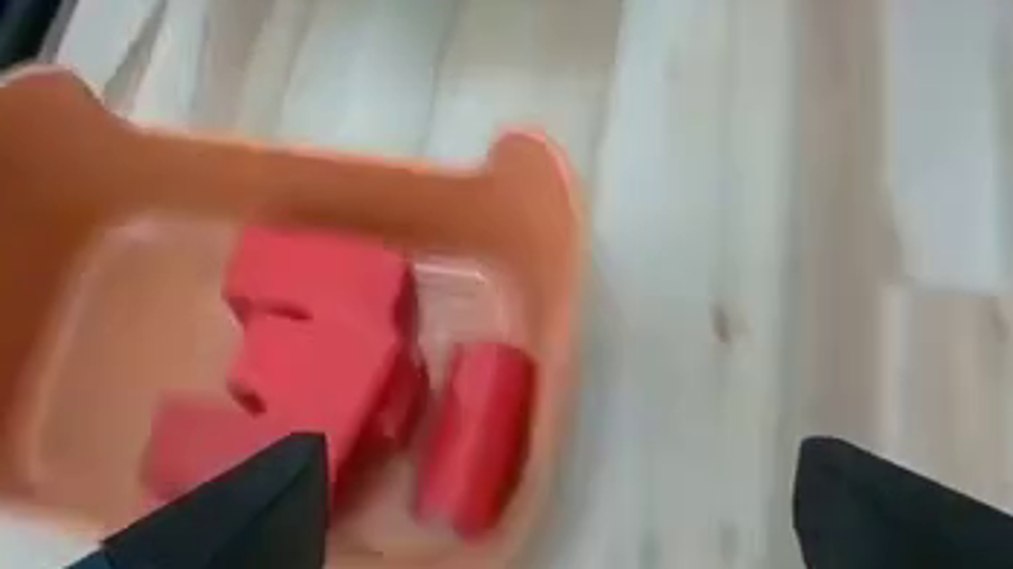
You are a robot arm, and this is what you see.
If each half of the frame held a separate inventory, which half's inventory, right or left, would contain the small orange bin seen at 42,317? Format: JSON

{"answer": "left"}

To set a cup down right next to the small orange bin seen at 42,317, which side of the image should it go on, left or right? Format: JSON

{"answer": "left"}

